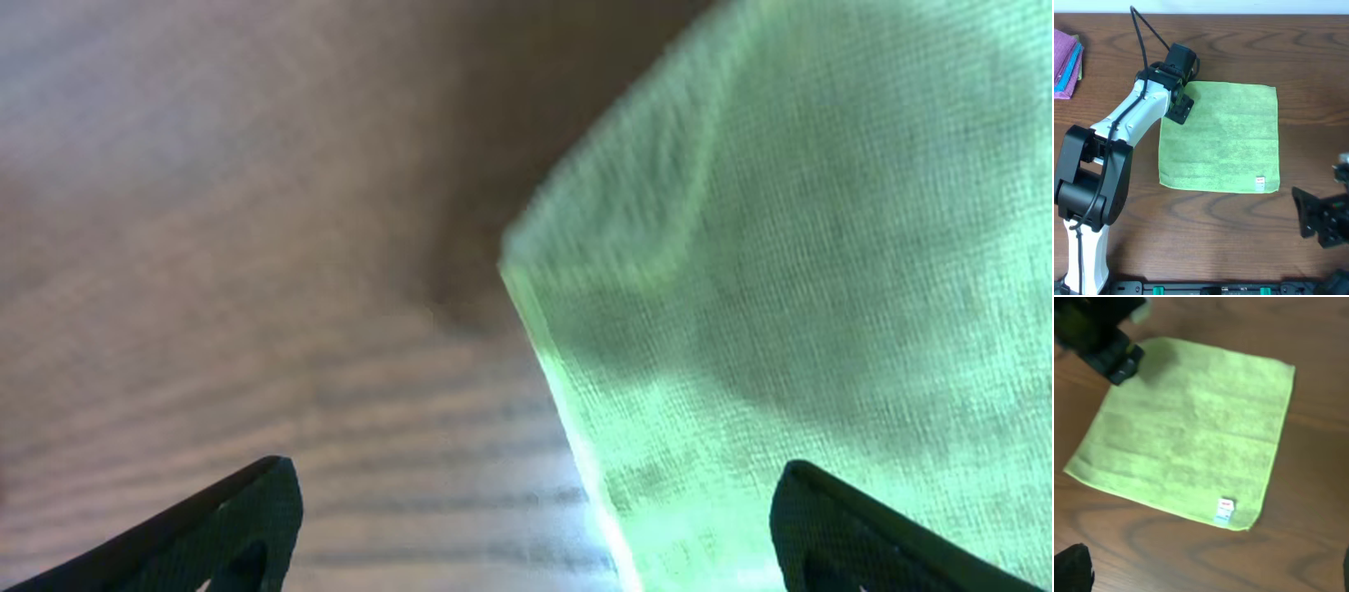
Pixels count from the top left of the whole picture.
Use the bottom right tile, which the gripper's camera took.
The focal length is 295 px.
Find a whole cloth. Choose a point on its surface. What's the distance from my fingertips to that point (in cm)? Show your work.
Where the fingertips would meet: pixel (1212, 565), depth ≈ 9.5 cm
Whole cloth: pixel (1189, 423), depth ≈ 47.6 cm
Forward = object depth - fingertip depth = 47.6 - 9.5 = 38.1 cm
Right of the fingertips ≈ -3.8 cm
Down from the fingertips ≈ -9.0 cm
Total distance = √(forward² + right² + down²) = √(38.1² + (-3.8)² + (-9.0)²) = 39.3 cm
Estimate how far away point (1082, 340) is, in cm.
35.9
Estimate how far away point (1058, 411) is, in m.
0.52
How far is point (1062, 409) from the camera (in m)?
0.52
